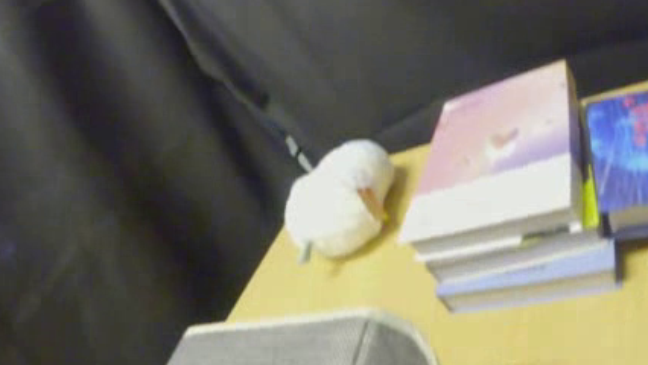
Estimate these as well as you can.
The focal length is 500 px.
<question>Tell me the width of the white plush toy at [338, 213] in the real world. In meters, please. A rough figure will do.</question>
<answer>0.16 m</answer>
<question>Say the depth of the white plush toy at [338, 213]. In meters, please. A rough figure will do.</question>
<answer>0.62 m</answer>
